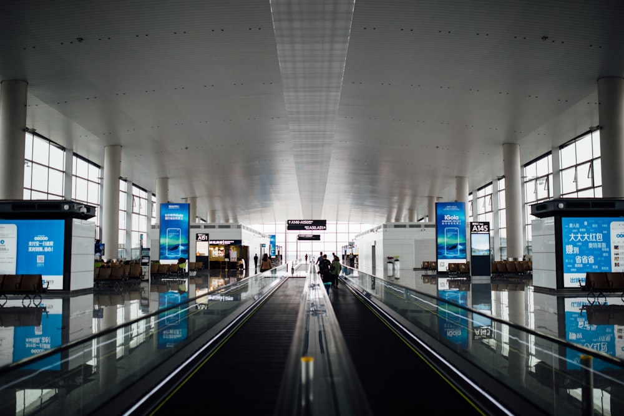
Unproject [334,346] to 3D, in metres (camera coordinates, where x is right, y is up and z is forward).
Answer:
(0.22, -1.35, 4.58)

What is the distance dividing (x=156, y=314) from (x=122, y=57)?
440 inches

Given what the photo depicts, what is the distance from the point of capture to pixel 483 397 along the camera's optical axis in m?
5.45

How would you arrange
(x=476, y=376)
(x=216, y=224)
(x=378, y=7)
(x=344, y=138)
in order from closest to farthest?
1. (x=476, y=376)
2. (x=378, y=7)
3. (x=344, y=138)
4. (x=216, y=224)

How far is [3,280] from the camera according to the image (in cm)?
1325

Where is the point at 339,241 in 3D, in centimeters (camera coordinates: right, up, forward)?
(460, -560, 7931)

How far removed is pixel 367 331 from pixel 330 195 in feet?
139

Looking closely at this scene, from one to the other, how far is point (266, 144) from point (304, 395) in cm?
2765

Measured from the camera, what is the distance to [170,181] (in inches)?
1650

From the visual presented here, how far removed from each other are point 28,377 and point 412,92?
59.7 ft

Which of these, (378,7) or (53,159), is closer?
(378,7)

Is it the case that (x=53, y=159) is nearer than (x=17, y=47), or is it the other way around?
(x=17, y=47)

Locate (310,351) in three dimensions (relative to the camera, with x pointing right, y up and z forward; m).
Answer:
(-0.02, -1.54, 5.04)

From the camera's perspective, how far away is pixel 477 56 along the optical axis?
54.1ft

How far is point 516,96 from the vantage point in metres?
20.3

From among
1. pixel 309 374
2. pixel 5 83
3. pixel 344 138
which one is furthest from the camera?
pixel 344 138

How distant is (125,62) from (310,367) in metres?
16.6

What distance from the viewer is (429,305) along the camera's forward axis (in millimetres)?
10008

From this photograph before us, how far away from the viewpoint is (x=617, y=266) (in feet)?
48.4

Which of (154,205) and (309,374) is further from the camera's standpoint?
(154,205)

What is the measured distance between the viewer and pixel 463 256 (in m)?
25.0

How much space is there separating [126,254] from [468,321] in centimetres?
4048

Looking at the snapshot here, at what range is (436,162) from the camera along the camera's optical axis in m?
34.1
